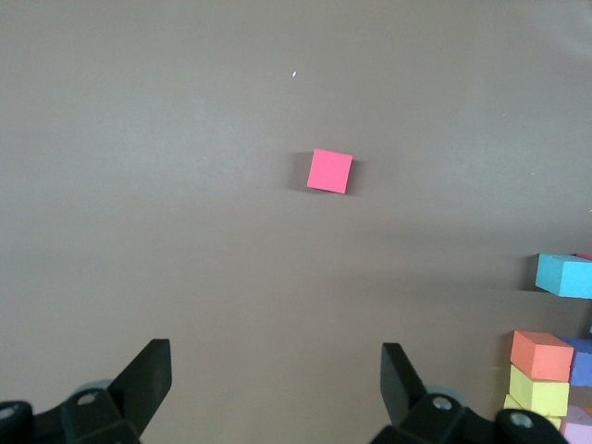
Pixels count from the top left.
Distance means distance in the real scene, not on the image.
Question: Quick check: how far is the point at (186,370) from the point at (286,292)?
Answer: 239 millimetres

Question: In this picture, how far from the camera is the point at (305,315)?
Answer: 646 millimetres

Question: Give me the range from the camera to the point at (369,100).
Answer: 603 millimetres

